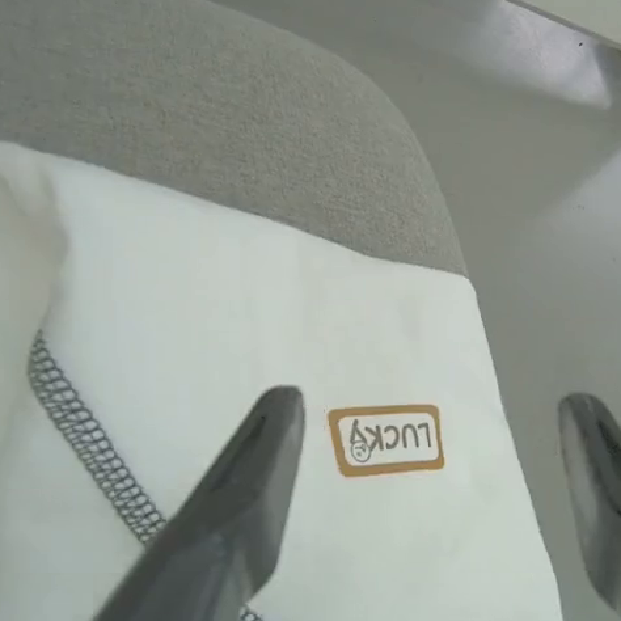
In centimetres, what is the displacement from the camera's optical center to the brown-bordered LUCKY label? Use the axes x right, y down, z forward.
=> [-0.6, 2.6, 19.6]
